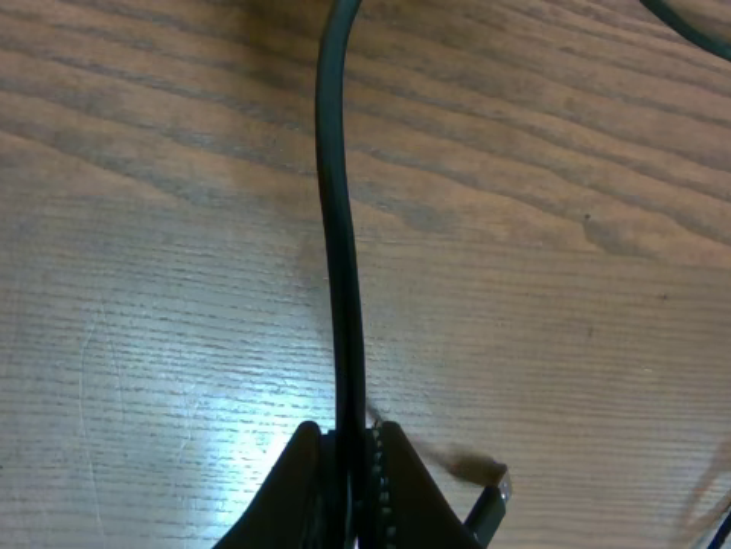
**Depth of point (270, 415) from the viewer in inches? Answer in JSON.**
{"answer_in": 8.1}

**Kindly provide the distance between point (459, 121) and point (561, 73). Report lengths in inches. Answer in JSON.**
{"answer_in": 1.8}

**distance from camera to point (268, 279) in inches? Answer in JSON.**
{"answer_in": 7.6}

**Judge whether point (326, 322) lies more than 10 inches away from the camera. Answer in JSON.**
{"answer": false}

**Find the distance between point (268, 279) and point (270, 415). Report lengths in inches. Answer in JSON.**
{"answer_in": 2.3}

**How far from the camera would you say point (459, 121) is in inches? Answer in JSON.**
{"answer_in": 7.6}

